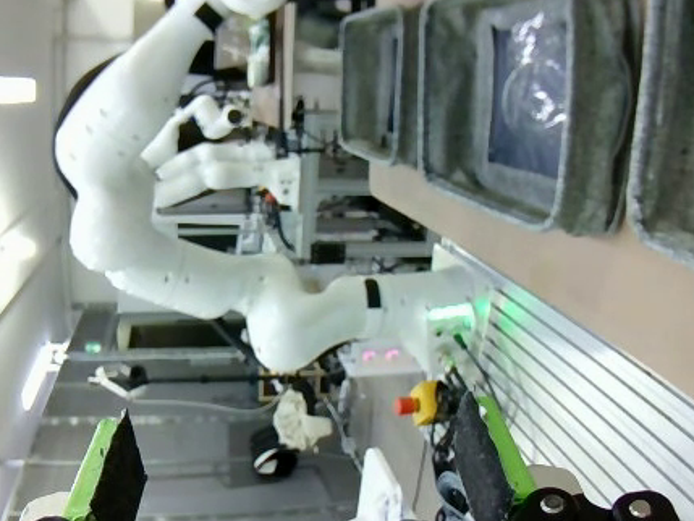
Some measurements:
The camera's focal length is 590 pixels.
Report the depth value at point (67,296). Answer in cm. 518.3 centimetres
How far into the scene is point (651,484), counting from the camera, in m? 0.584 metres
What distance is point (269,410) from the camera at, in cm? 444.3 centimetres
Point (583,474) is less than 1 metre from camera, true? yes
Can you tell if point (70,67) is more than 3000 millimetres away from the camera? yes
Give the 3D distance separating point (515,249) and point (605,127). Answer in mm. 232 millimetres
